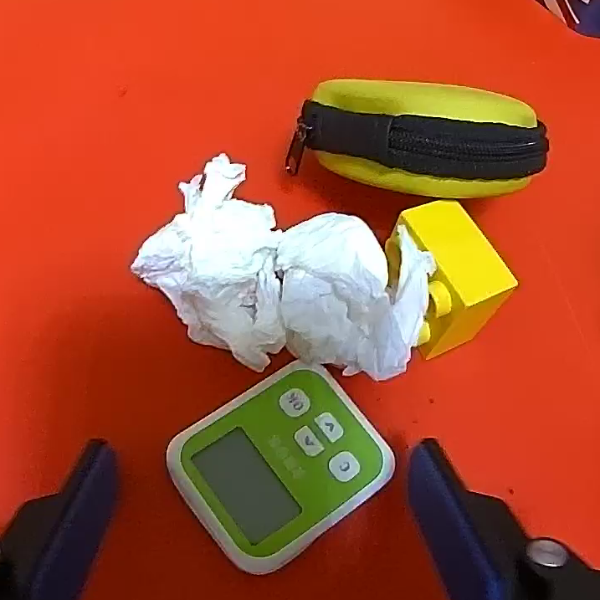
Compared with the yellow block near x=469, y=282, the green timer near x=289, y=456 sits to the left in the photo.
In image terms, the vertical direction the green timer near x=289, y=456 must move to reach the yellow block near x=469, y=282 is up.
